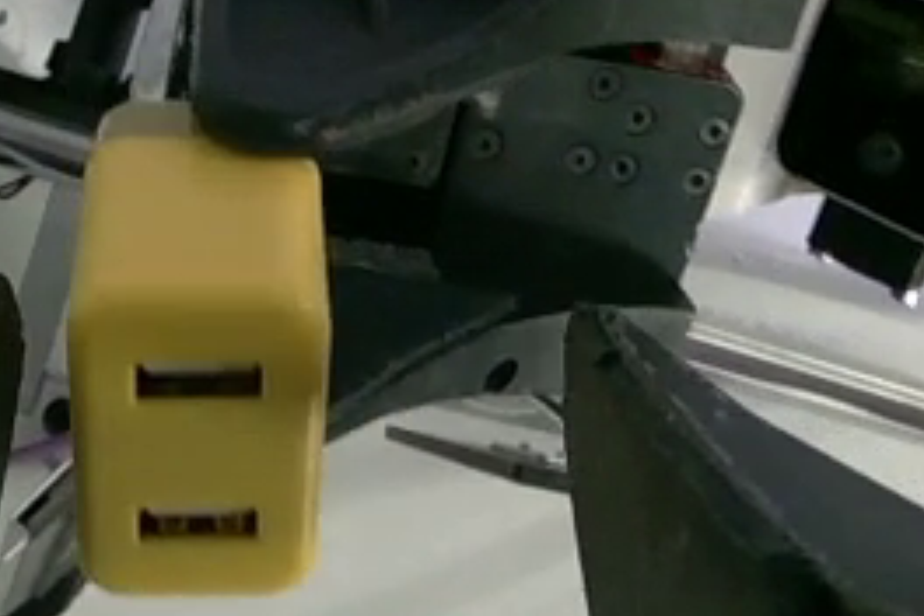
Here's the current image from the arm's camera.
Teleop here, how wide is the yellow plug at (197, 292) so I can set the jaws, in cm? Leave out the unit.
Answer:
2.5
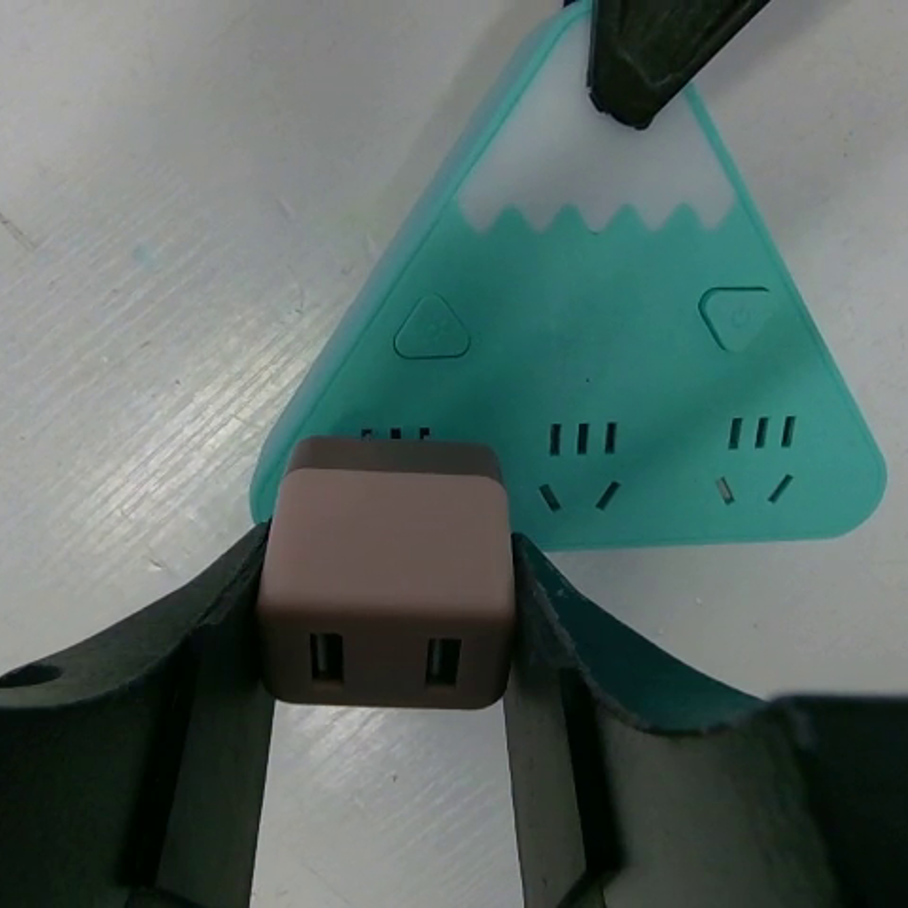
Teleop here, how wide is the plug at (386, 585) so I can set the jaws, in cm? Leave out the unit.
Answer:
3.8
